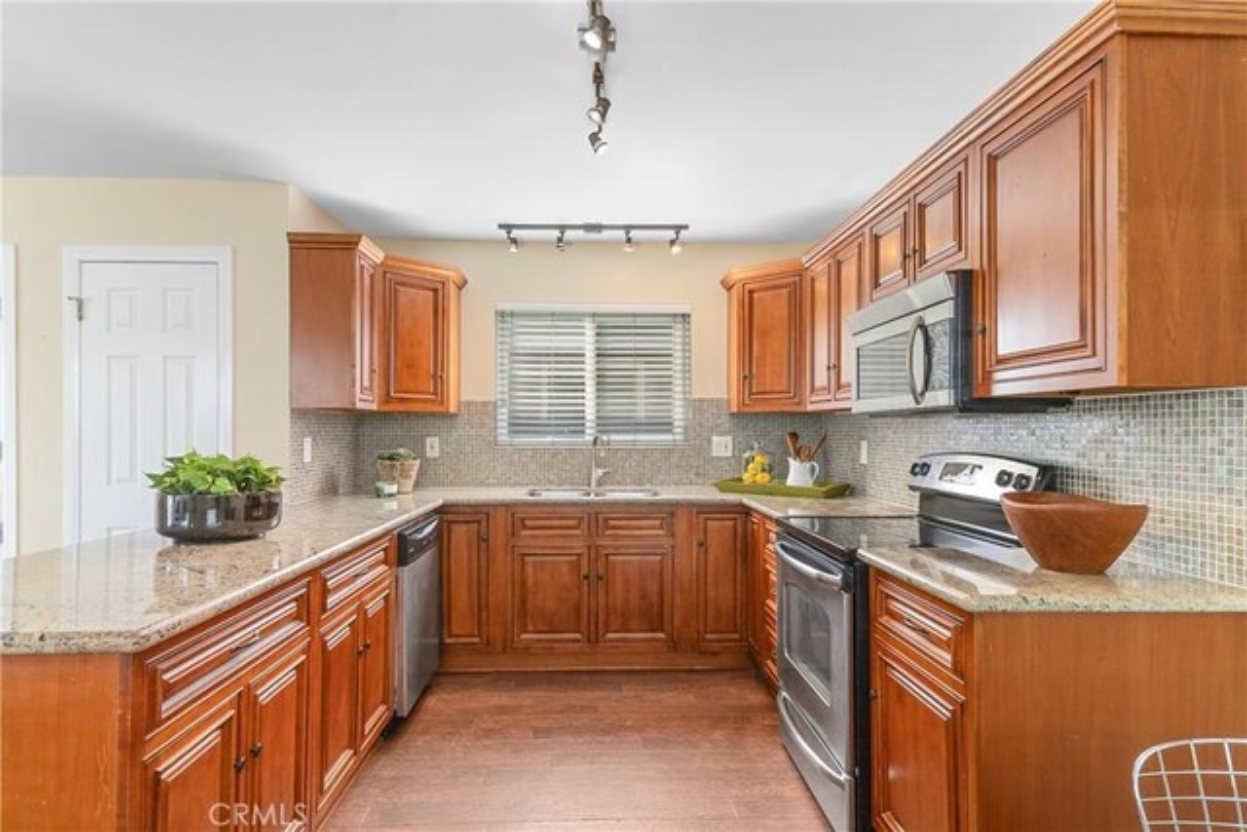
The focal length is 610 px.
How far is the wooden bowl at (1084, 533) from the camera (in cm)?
147.5
